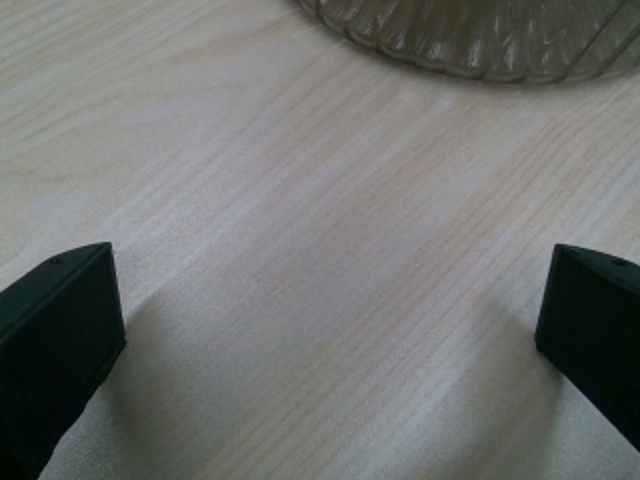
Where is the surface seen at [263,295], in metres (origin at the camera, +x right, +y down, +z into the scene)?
(-0.013, 0.013, 0.100)

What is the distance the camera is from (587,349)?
78 mm

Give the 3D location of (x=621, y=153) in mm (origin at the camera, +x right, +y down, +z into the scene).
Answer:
(82, -24, 124)

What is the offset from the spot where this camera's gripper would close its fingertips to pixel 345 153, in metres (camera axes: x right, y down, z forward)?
(0.004, -0.031, 0.005)

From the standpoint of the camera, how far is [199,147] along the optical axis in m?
0.117

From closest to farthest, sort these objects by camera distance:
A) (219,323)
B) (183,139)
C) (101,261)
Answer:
1. (101,261)
2. (219,323)
3. (183,139)

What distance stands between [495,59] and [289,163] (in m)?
0.070

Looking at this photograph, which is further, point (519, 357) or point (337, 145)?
point (337, 145)

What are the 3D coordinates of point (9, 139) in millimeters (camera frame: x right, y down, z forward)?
(-87, -28, 115)

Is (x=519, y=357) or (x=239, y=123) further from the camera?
(x=239, y=123)

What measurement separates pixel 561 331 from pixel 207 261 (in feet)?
0.248

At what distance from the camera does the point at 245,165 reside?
0.115m

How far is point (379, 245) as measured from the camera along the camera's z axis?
0.108 m

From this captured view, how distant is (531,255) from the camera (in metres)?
0.109

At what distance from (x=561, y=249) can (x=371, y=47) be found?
86mm

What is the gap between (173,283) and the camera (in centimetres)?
10.0

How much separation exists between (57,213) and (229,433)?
0.070 meters

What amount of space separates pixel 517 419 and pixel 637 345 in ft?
0.106

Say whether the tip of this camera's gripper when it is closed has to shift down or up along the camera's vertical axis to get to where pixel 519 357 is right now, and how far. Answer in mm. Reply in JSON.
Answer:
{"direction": "down", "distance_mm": 18}

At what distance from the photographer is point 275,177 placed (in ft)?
0.375

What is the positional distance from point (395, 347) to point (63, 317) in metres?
0.066

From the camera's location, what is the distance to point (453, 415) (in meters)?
0.092

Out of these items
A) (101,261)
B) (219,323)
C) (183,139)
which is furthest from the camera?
(183,139)

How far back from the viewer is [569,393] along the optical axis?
9.5cm

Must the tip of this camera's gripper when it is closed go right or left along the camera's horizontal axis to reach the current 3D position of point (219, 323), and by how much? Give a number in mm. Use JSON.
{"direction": "left", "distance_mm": 25}

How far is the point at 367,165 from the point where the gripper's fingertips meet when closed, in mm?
30
